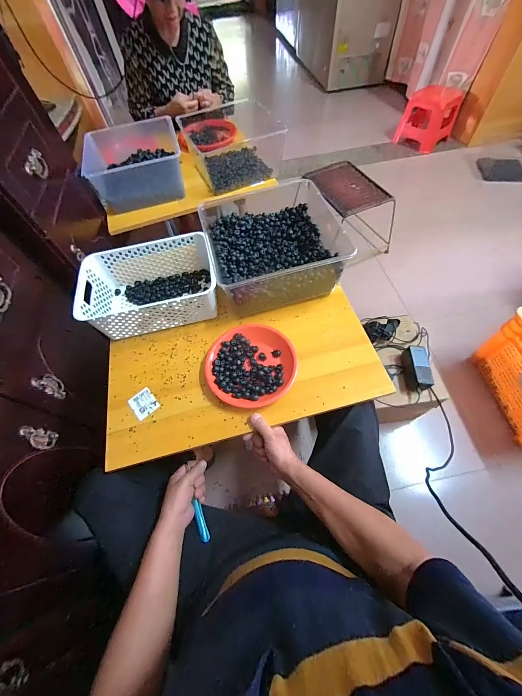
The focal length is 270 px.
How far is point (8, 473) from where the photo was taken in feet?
1.515

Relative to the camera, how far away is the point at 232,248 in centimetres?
68.9

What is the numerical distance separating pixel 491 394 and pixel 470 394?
0.102 metres

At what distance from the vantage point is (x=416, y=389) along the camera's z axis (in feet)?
2.600

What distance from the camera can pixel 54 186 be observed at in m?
0.662

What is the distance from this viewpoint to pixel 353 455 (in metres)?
0.551

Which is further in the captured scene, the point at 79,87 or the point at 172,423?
the point at 79,87

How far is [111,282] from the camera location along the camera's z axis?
0.723 m

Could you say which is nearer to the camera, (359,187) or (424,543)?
(424,543)

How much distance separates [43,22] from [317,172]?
128.9cm

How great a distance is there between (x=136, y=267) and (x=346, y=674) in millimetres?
782

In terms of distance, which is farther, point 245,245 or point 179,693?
point 245,245

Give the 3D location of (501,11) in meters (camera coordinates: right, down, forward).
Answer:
(1.331, -1.863, 1.497)

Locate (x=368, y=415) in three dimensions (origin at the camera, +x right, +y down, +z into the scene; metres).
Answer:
(0.230, 0.144, 0.577)

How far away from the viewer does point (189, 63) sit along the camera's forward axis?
1.117 meters

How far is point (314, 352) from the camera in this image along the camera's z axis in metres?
0.606

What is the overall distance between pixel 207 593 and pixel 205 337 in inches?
18.45

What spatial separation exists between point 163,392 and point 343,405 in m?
0.381

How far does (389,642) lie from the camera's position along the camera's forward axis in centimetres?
22.4

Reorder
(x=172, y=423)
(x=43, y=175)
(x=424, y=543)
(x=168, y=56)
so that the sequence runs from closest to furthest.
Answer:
(x=172, y=423)
(x=43, y=175)
(x=424, y=543)
(x=168, y=56)

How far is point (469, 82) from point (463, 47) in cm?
19.8

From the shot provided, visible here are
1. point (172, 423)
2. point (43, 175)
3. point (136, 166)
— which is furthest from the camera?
point (136, 166)

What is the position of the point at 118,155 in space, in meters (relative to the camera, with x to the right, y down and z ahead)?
(-0.535, -0.721, 1.014)
